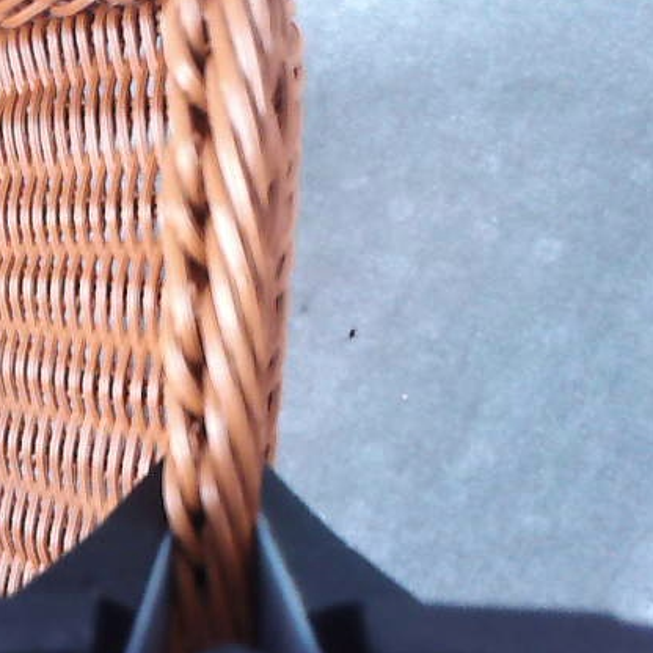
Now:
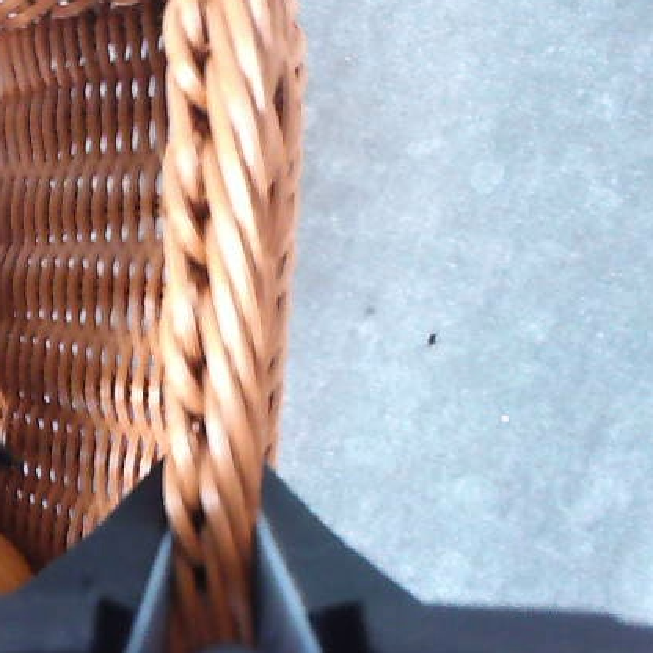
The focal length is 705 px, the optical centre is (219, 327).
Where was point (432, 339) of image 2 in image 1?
[352, 333]
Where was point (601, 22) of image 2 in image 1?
[491, 101]
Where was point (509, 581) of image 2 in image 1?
[401, 525]
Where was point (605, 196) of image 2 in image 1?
[487, 230]
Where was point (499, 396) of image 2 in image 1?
[402, 379]
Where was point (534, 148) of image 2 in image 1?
[437, 190]
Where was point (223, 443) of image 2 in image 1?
moved
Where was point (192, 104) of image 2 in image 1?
moved
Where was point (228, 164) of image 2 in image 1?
moved
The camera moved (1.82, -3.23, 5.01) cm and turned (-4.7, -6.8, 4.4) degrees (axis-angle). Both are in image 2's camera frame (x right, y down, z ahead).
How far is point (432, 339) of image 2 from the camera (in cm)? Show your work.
In image 1: (352, 333)
Lens distortion: small
Without the rotation = (352, 333) rotated by (4.7, 6.8, -4.4) degrees = (439, 260)
Disparity in y = 260 - 339 = -79 px
Pixels from centre = 260 - 327 = -67 px
Depth = (focal length * move down - pixels from centre * move ahead) / disparity = (705 * (-3.23) - (-67) * 5.01) / (-79) = (-2277.15 - (-335.67)) / (-79) = -1941.48 / (-79) = 24.6 cm
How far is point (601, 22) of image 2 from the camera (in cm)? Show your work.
In image 1: (491, 101)
Lens distortion: small
Without the rotation = (491, 101) rotated by (4.7, 6.8, -4.4) degrees = (581, -5)
Disparity in y = -5 - 22 = -27 px
Pixels from centre = -5 - 327 = -332 px
Depth = (focal length * move down - pixels from centre * move ahead) / disparity = (705 * (-3.23) - (-332) * 5.01) / (-27) = (-2277.15 - (-1663.32)) / (-27) = -613.83 / (-27) = 22.7 cm
